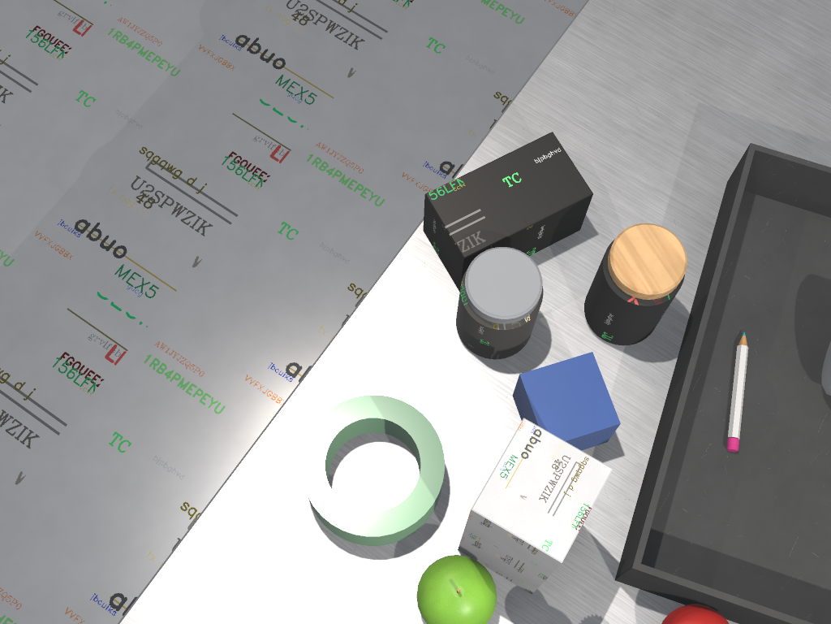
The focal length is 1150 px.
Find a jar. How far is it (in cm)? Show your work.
Location: (499, 302)
Endpoints: (460, 290), (536, 315)
Span in pixels = sqrt((536 - 460)**2 + (315 - 290)**2) = 80 px
Actual span ~ 6.4 cm
Depth = focal length * actual span / span in pixels = 1150 * 6.4 / 80 = 92.0 cm
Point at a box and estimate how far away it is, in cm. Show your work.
Location: (532, 506)
Endpoints: (486, 482), (577, 534)
Span in pixels = sqrt((577 - 486)**2 + (534 - 482)**2) = 105 px
Actual span ~ 6.9 cm
Depth = focal length * actual span / span in pixels = 1150 * 6.9 / 105 = 75.6 cm
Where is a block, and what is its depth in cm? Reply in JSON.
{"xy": [568, 401], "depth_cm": 92.2}
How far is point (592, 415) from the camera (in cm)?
91.8
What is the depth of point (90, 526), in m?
1.59
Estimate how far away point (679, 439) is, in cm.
97.4
